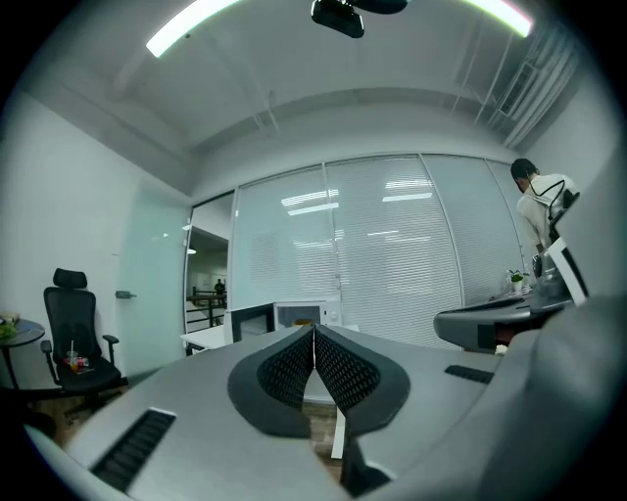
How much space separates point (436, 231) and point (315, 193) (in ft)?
3.929

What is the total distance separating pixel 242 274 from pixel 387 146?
210.7 centimetres

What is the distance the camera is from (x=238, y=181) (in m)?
1.710

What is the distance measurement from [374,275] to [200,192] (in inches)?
103.91

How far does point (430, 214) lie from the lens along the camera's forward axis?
1.115 m

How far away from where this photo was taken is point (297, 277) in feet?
4.274

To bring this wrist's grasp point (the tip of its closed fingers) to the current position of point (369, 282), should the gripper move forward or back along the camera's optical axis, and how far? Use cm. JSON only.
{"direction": "forward", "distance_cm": 102.4}

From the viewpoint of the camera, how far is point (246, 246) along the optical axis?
4.955 feet

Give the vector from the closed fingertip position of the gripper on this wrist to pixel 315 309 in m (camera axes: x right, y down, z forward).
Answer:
(0.021, 0.381, 0.947)

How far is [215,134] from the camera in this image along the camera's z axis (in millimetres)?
1766

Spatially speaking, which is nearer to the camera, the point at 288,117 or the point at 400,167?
the point at 400,167

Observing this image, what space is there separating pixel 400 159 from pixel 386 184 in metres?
0.399

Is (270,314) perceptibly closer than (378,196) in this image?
Yes

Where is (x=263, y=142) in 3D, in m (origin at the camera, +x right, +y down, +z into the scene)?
(-0.705, -1.582, 1.784)

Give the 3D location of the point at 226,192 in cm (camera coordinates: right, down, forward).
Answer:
(-113.8, -79.7, 173.5)

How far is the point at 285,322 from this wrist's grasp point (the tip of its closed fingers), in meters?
1.095

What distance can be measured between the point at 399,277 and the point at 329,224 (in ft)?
2.468

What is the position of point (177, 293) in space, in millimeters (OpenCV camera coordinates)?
(-1847, 572, 1577)

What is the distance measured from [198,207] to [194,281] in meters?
1.154

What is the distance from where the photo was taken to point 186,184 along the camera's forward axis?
6.229ft

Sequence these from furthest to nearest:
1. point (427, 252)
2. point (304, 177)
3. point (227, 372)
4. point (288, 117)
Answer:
point (288, 117), point (304, 177), point (427, 252), point (227, 372)

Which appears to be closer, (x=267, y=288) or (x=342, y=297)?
(x=342, y=297)

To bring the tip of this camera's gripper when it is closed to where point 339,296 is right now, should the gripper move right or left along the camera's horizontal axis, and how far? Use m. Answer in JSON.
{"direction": "right", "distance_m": 0.215}

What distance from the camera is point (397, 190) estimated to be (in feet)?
4.065

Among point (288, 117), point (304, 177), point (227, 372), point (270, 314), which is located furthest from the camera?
point (288, 117)

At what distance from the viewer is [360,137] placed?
1425 mm

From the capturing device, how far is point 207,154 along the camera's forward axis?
214.5 cm
